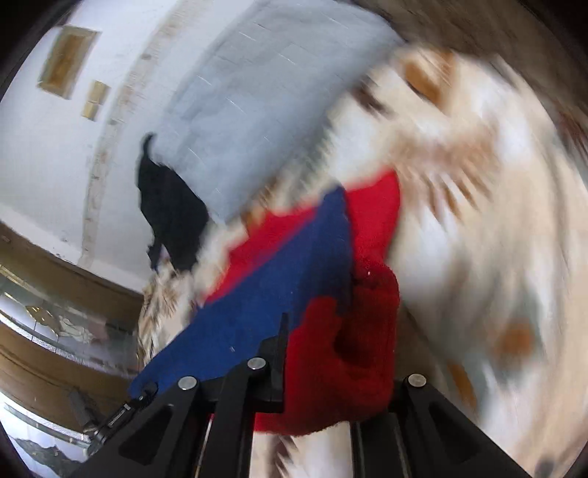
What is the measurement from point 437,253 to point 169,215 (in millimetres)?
654

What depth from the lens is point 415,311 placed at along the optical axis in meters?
0.16

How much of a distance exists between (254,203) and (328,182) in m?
0.18

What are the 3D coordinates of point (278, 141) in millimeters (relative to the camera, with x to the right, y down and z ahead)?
(-34, -206, 360)

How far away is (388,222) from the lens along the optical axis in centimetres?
20.0

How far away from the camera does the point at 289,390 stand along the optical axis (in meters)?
0.07

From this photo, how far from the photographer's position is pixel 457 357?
12.0 cm

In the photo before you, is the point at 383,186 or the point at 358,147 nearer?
the point at 383,186

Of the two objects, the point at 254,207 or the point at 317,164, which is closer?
the point at 317,164

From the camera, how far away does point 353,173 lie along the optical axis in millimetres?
276

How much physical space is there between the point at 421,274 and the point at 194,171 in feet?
1.50

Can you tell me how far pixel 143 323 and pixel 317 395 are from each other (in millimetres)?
1018

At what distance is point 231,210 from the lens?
43.4 centimetres

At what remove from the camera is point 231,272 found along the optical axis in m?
0.36

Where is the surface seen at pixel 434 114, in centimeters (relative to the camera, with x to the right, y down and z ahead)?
(16.7, -17.8, 19.8)

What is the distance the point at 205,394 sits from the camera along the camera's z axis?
67mm

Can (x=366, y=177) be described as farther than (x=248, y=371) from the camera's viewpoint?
Yes

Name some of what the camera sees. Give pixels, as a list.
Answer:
- white wall (55,147)
